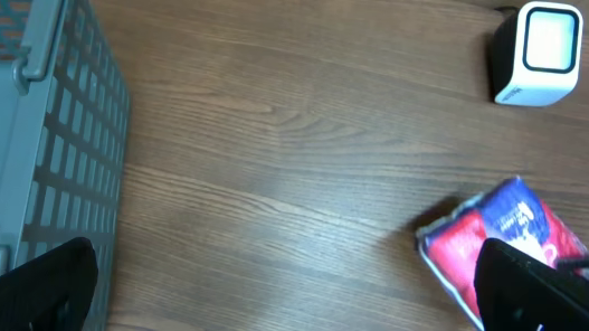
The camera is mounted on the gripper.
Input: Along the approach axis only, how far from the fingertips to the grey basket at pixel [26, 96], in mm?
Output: The grey basket at pixel [26, 96]: 125 millimeters.
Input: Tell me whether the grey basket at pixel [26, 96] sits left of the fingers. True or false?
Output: True.
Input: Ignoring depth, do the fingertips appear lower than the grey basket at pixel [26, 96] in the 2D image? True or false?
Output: True.
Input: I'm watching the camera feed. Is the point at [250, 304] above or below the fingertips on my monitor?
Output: The point at [250, 304] appears below the fingertips in the picture.
